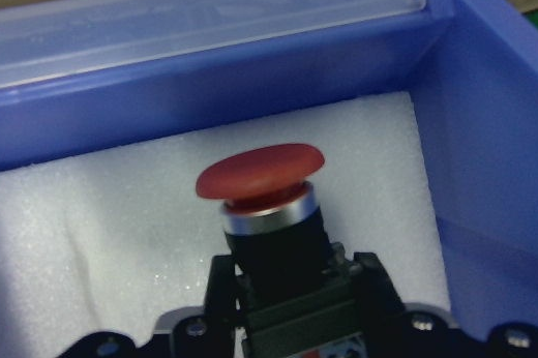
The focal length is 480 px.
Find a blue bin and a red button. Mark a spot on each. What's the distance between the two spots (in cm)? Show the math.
Blue bin: pixel (45, 82), depth: about 13.1 cm
Red button: pixel (266, 175), depth: about 13.7 cm
Gap in the image plane: about 6.6 cm
Depth gap = 13.7 - 13.1 = 0.6 cm
Distance = sqrt(gap in the image plane^2 + depth gap^2) = sqrt(6.6^2 + 0.6^2) = 6.6 cm
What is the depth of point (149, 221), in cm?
17.2
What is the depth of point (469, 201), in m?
0.16
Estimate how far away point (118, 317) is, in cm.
17.0
